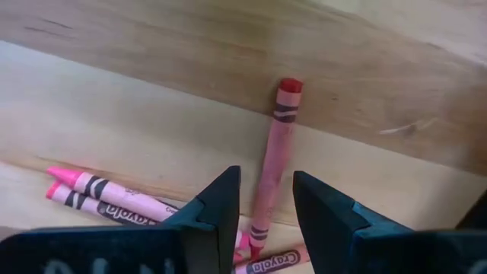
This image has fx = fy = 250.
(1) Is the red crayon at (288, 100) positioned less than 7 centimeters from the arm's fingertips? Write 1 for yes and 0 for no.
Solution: 1
